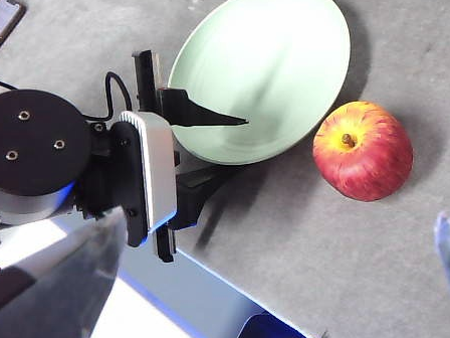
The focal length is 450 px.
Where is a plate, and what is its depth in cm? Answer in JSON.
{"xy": [268, 68], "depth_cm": 46.6}
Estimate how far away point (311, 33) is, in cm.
45.8
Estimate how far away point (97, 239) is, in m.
0.11
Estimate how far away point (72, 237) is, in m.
0.11
